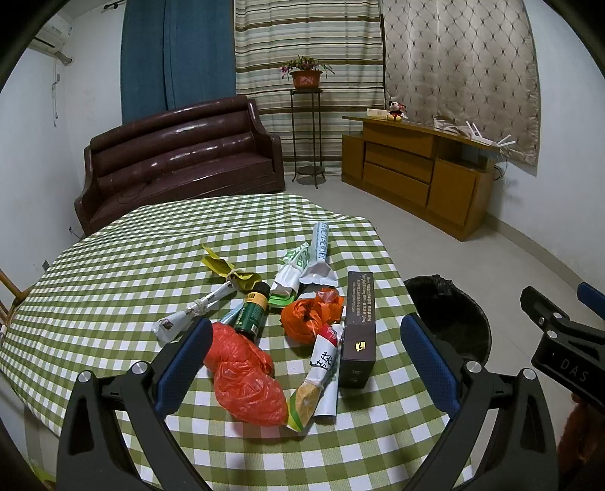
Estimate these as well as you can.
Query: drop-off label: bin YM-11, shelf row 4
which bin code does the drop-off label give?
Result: the label gives bin YM-11.
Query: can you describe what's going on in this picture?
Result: a table with a checked cloth holds a small pile of used tubes, crumpled plastic bags, a bottle and a dark box, with black gripper jaws reaching in from the edge. behind it there's a shiny sofa, a plant on a tall stand and a wooden desk in front of curtained windows. a bin with a black liner sits on the floor beside the table.
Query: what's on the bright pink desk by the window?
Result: the desk is brown wood, not pink; a small doll and some other bits are on it
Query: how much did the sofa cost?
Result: can't tell from the photo
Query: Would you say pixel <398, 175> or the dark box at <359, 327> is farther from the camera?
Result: pixel <398, 175>
